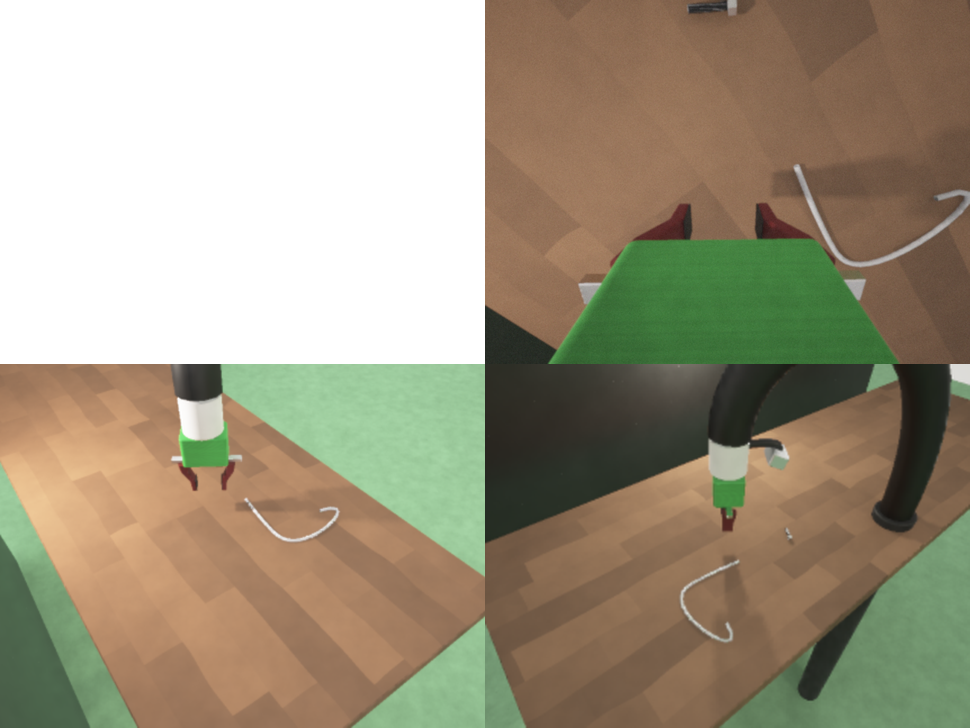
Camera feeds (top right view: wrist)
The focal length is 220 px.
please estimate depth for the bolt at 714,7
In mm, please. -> about 138 millimeters
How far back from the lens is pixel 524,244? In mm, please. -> about 204 millimeters
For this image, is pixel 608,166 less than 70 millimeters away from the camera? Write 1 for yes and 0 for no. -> 0
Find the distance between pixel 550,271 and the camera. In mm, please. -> about 216 millimeters
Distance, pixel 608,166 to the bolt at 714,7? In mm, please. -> about 139 millimeters
